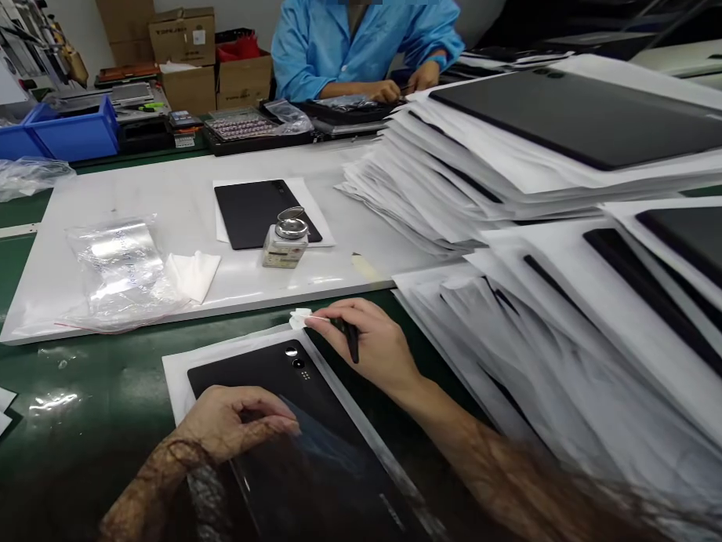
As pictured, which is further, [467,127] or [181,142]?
[181,142]

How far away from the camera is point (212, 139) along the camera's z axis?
1.887 ft

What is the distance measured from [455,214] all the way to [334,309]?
0.787 ft

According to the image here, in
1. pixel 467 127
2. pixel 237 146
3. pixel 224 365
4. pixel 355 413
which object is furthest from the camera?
pixel 237 146

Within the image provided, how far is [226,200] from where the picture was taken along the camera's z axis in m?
0.462

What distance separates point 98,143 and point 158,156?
171mm

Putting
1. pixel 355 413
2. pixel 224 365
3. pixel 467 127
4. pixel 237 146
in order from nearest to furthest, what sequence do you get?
1. pixel 224 365
2. pixel 355 413
3. pixel 467 127
4. pixel 237 146

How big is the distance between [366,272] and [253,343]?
0.226 metres

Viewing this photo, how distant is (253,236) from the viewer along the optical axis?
42.7 cm

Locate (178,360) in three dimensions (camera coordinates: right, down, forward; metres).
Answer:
(-0.200, 0.159, 0.267)

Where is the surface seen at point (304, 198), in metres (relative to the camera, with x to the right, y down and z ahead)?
(-0.092, -0.195, 0.541)

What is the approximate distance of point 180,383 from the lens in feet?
0.842

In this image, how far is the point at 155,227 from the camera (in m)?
0.351

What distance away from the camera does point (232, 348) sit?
0.307m

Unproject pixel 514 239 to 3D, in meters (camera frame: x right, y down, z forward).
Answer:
(0.117, -0.039, 0.340)

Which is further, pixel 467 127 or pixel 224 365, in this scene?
pixel 467 127

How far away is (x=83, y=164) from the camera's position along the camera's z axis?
425mm

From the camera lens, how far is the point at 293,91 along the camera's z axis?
92.4 cm

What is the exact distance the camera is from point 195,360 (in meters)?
0.276

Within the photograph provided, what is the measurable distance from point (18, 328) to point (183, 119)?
96.0 centimetres

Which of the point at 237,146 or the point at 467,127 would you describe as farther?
the point at 237,146

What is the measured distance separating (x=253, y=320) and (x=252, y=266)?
0.112 meters

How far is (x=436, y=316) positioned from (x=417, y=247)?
16.2 centimetres
